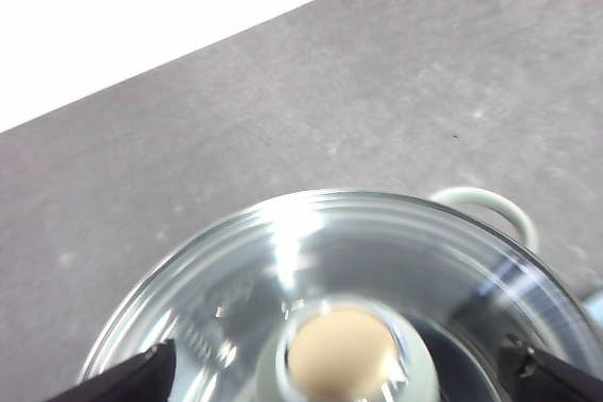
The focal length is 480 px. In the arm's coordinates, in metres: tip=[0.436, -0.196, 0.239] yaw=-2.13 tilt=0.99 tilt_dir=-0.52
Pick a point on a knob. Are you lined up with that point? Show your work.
Knob: pixel (344, 383)
Going straight down, the gripper lands at: (346, 395)
Offset right in the picture ≈ 0.000 m
Offset up in the picture ≈ 0.004 m
Picture right, in the arm's axes = (cos(yaw), sin(yaw)) = (cos(-2.13), sin(-2.13)) = (-0.531, -0.848)
Picture up, in the arm's axes = (-sin(yaw), cos(yaw)) = (0.848, -0.531)
Move = offset right * picture right + offset up * picture up = 0.000 * (-0.531, -0.848) + 0.004 * (0.848, -0.531) = (0.003, -0.002) m
New position = tip + move = (0.436, -0.196) + (0.003, -0.002) = (0.439, -0.198) m
Length of the move = sqrt(0.003^2 + (-0.002)^2) = 0.004 m
Lined up (within 0.02 m)? 0.004 < 0.02, so yes
